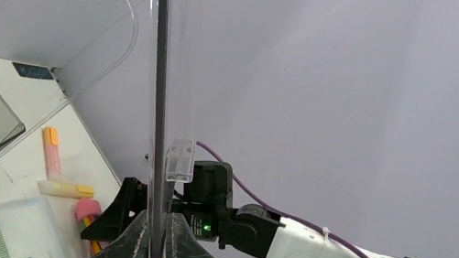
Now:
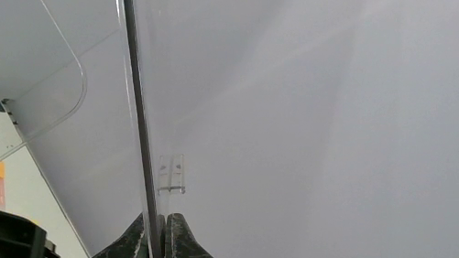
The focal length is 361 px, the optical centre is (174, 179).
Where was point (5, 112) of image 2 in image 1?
[54, 79]
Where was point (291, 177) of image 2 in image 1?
[356, 133]
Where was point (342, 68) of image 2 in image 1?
[418, 4]
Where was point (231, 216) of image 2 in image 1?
[289, 177]
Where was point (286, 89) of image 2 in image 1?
[350, 35]
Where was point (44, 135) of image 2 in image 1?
[93, 102]
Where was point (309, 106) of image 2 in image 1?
[377, 53]
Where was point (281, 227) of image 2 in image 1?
[344, 187]
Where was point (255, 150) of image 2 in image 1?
[314, 105]
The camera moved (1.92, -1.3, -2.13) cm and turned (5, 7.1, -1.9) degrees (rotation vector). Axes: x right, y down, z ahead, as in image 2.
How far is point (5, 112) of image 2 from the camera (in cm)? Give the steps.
In image 1: (54, 79)
Lens distortion: small
Corrected for the turn = (54, 79) rotated by (-5, -7.1, 1.9) degrees = (8, 103)
Disparity in y = 103 - 112 = -9 px, too small to triangulate
Depth ≈ 79.0 cm
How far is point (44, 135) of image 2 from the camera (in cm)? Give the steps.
In image 1: (93, 102)
Lens distortion: small
Corrected for the turn = (93, 102) rotated by (-5, -7.1, 1.9) degrees = (48, 129)
Disparity in y = 129 - 135 = -6 px, too small to triangulate
Depth ≈ 85.8 cm
